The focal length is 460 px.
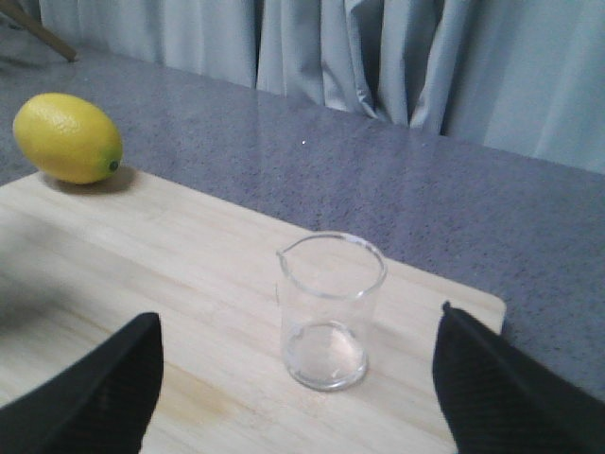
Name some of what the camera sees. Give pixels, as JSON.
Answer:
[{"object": "beaker", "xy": [332, 306]}]

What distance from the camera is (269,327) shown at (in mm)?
255

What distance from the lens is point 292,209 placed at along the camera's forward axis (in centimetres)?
40.3

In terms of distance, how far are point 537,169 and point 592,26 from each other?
150 mm

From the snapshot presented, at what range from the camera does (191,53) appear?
74.5cm

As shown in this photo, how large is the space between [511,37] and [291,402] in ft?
1.603

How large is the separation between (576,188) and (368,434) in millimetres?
392

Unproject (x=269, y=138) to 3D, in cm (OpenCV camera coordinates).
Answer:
(-4.2, -9.1, 53.9)

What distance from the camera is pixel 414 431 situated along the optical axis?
8.16 inches

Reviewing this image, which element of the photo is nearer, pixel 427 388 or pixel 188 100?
pixel 427 388

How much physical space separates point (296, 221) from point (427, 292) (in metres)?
0.134

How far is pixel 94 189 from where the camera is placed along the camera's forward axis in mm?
367

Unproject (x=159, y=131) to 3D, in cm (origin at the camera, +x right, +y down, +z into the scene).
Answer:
(-16.8, -9.7, 53.1)

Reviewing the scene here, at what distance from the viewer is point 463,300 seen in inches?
11.32

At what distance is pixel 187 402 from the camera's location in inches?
8.34

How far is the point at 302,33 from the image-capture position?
0.619 metres

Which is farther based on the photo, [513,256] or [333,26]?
[333,26]

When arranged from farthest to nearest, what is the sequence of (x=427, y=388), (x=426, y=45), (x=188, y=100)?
(x=188, y=100) → (x=426, y=45) → (x=427, y=388)
